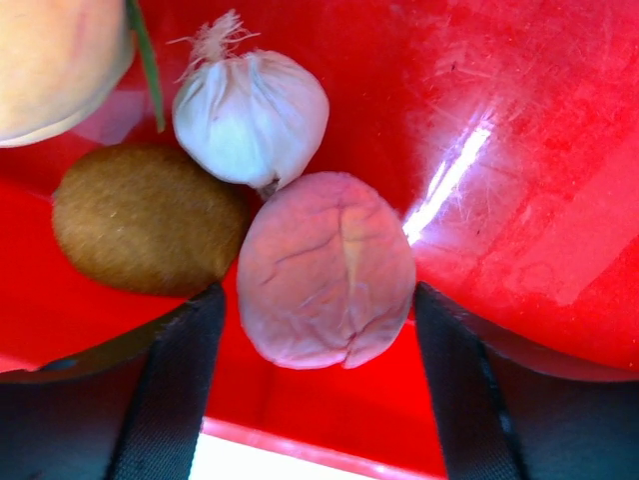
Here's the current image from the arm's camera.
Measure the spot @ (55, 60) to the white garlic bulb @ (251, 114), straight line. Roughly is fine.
5cm
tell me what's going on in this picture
a gripper with two dark fingers is reaching over a shiny red tray, with a wrinkled pink round item between its fingers. a white garlic bulb and a fuzzy brown oval fruit sit close by, and a pale orange fruit is partly cut off in the top left corner. the right side of the tray is mostly empty, with a bright streak of glare on it.
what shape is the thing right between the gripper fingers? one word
round
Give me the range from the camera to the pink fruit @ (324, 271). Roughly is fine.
12cm
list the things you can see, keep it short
garlic bulb, brown kiwi-like fruit, wrinkled pink round thing, pale orange fruit, tray, gripper fingers
